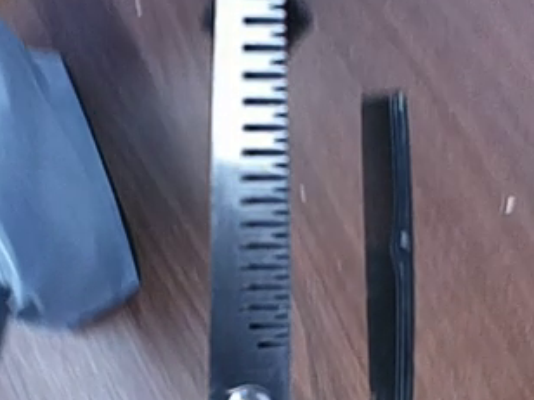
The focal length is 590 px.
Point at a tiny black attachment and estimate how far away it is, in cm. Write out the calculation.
Location: (389, 182)
Edge pixels: (367, 255), (414, 254)
Size in pixels = √((414 − 367)² + (255 − 254)²) = 47 px
Real size ≈ 2.5 cm
Distance from the camera = focal length × real size / size in pixels = 590 × 2.5 / 47 = 31.4 cm
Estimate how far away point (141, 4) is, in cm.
35.3
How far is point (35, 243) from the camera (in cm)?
23.1
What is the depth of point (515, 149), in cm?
30.0
